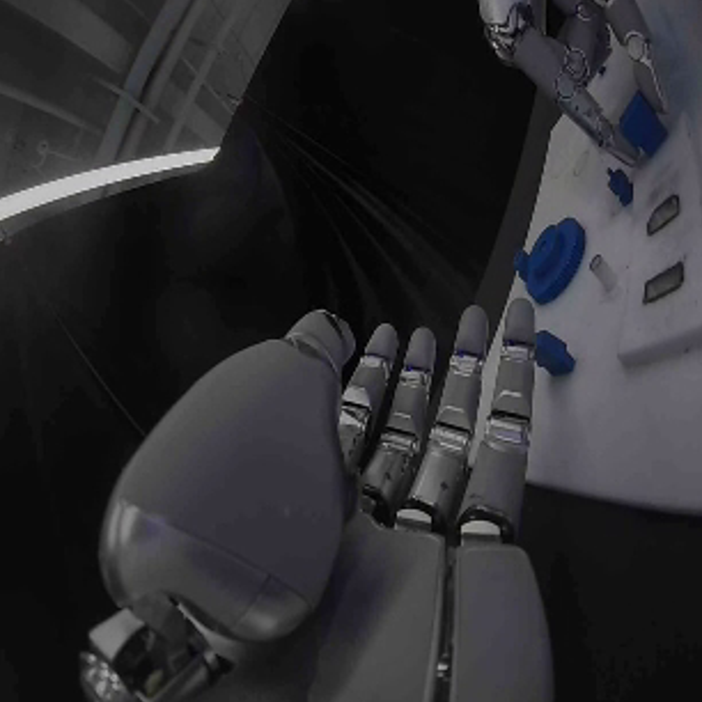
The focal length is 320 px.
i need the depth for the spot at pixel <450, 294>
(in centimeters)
126.1 centimeters
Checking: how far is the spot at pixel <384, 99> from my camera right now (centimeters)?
120.5 centimeters
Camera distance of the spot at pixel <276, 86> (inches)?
48.3 inches
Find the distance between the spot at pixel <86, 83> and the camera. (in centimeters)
125.3 centimeters
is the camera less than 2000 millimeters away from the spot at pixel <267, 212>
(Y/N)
Y
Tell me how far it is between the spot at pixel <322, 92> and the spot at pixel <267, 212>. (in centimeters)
52.1 centimeters
